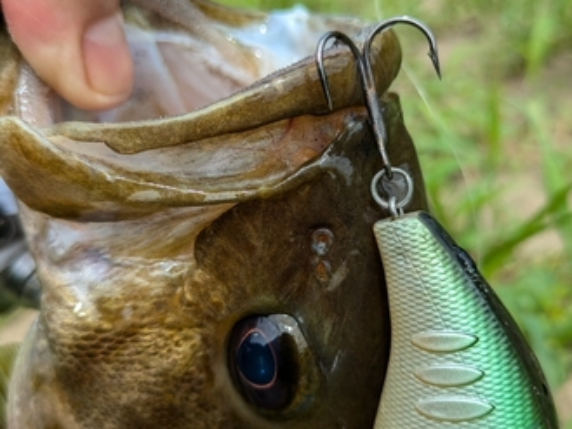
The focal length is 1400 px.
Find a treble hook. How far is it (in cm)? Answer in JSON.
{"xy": [369, 77], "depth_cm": 22.6}
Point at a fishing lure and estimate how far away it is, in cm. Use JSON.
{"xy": [452, 409], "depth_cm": 22.3}
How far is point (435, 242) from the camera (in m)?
0.225
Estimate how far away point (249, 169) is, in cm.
22.3
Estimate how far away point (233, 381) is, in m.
0.235
